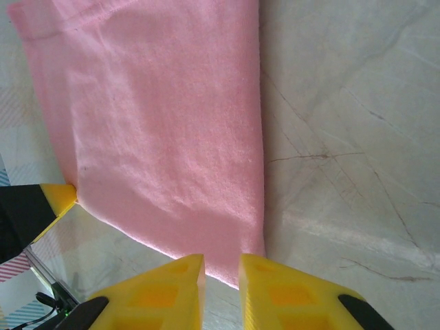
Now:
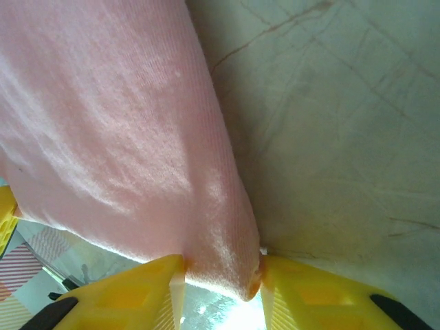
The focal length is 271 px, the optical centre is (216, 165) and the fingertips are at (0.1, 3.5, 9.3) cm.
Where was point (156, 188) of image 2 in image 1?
[207, 208]
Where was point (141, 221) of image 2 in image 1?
[185, 227]
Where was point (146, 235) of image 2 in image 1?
[185, 237]
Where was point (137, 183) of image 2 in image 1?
[195, 203]
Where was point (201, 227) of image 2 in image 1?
[233, 237]
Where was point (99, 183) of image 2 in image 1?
[165, 196]
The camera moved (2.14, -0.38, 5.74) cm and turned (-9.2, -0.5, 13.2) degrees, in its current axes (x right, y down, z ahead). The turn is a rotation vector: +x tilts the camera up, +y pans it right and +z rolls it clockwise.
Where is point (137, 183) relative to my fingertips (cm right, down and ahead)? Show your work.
Same point in image 1: (195, 203)
Lens distortion: small
With the camera's turn undone = (195, 203) rotated by (9.2, 0.5, -13.2) degrees = (202, 163)
Shift in x = 202 − 137 = 65 px
Pixels from centre = 202 − 216 = -14 px
Depth = (focal length × move right − pixels from centre × move ahead) ÷ shift = (271 × 2.14 − (-14) × 5.74) ÷ 65 = (579.94 − (-80.36)) ÷ 65 = 660.3 ÷ 65 = 10.2 cm
Right of the camera = (x − centre x) × depth ÷ focal length = (137 − 216) × 10.2 ÷ 271 = -3.0 cm
Down from the camera = (y − centre y) × depth ÷ focal length = (183 − 165) × 10.2 ÷ 271 = 0.7 cm
Offset = (right, down, depth) − fingertips = (-3.0, 0.7, 10.2) − (0.1, 3.5, 9.3) = (-3.1, -2.8, 0.9) cm
Between the fingers? no
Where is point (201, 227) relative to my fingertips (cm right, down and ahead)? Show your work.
Same point in image 1: (233, 237)
Lens distortion: small
With the camera's turn undone = (233, 237) rotated by (9.2, 0.5, -13.2) degrees = (246, 187)
Shift in x = 246 − 201 = 45 px
Pixels from centre = 246 − 216 = 30 px
Depth = (focal length × move right − pixels from centre × move ahead) ÷ shift = (271 × 2.14 − 30 × 5.74) ÷ 45 = (579.94 − 172.2) ÷ 45 = 407.74 ÷ 45 = 9.1 cm
Right of the camera = (x − centre x) × depth ÷ focal length = (201 − 216) × 9.1 ÷ 271 = -0.5 cm
Down from the camera = (y − centre y) × depth ÷ focal length = (227 − 165) × 9.1 ÷ 271 = 2.1 cm
Offset = (right, down, depth) − fingertips = (-0.5, 2.1, 9.1) − (0.1, 3.5, 9.3) = (-0.6, -1.4, -0.2) cm
Between the fingers? maybe
